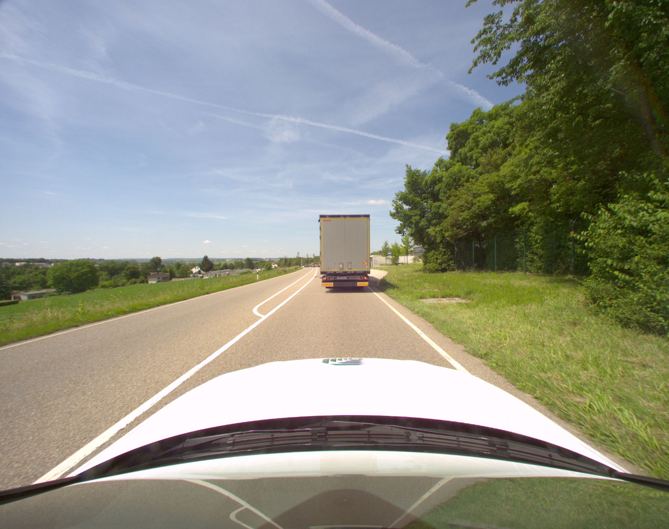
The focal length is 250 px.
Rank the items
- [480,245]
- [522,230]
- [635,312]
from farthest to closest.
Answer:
[480,245] > [522,230] > [635,312]

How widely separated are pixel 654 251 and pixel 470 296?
5.92 metres

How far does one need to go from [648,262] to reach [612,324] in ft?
4.25

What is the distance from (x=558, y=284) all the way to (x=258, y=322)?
399 inches

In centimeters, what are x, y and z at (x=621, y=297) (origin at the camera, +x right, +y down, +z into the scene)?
(590, 72, 524)

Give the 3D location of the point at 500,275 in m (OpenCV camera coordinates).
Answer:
(9.51, 0.70, 14.78)

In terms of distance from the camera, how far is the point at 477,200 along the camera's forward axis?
14988 mm

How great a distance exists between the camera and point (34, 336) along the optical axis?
6019 mm

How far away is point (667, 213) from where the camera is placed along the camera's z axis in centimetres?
462

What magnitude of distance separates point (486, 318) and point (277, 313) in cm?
573

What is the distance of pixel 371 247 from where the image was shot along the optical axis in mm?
12380

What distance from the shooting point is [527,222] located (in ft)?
47.0

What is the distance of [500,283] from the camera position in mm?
11023

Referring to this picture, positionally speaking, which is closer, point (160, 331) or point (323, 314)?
point (160, 331)

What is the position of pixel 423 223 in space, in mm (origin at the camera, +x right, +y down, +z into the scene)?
(7201, -3364, 21463)

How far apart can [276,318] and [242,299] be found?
4869 mm

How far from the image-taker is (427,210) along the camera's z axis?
22.8 m

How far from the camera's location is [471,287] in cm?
1161

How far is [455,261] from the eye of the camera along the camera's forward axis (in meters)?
21.6

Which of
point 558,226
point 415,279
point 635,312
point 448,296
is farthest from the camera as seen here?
point 415,279

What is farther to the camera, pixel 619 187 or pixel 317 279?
pixel 317 279

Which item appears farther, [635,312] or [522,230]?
[522,230]

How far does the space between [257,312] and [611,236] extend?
9.01 metres
